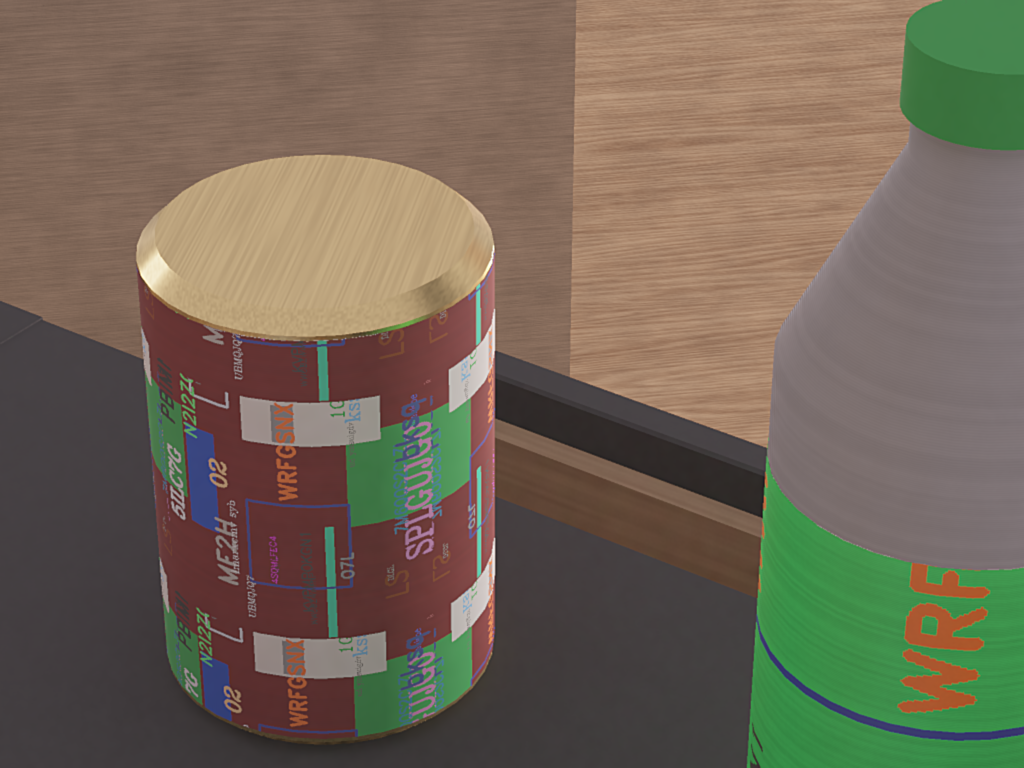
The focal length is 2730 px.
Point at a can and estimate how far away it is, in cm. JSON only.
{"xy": [322, 444], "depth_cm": 54.9}
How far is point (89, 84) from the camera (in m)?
2.128
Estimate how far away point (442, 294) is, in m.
0.547
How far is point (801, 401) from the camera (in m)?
0.452
